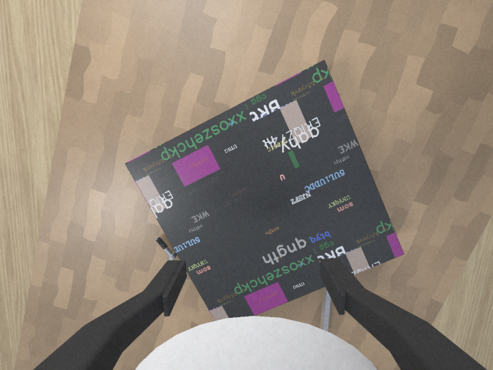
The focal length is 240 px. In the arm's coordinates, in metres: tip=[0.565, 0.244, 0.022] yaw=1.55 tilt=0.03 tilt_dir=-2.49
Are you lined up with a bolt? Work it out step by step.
Bolt: at (166, 249)
Where the gripper would land: (253, 228)
Error right in the picture ≈ -0.084 m
Error up in the picture ≈ -0.033 m
Picture right, in the arm's axes = (cos(yaw), sin(yaw)) = (cos(1.55), sin(1.55)) = (0.021, 1.000)
Picture up, in the arm's axes = (-sin(yaw), cos(yaw)) = (-1.000, 0.021)
Move = error right · picture right + error up · picture up = -0.084 · (0.021, 1.000) + (-0.033) · (-1.000, 0.021) = (0.031, -0.085) m
Target = tip + move = (0.565, 0.244) + (0.031, -0.085) = (0.596, 0.159) m
Length of the move = √(0.031² + (-0.085)²) = 0.090 m
Lined up (within 0.02 m)? 0.090 ≥ 0.02, so no
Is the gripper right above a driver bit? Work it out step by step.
Driver bit: at (325, 310)
Where the gripper would land: (253, 228)
Error right in the picture ≈ 0.070 m
Error up in the picture ≈ -0.099 m
Picture right, in the arm's axes = (cos(yaw), sin(yaw)) = (cos(1.55), sin(1.55)) = (0.021, 1.000)
Picture up, in the arm's axes = (-sin(yaw), cos(yaw)) = (-1.000, 0.021)
Move = error right · picture right + error up · picture up = 0.070 · (0.021, 1.000) + (-0.099) · (-1.000, 0.021) = (0.100, 0.068) m
Target = tip + move = (0.565, 0.244) + (0.100, 0.068) = (0.665, 0.312) m
Length of the move = √(0.100² + 0.068²) = 0.121 m
Lined up (within 0.02 m)? 0.121 ≥ 0.02, so no
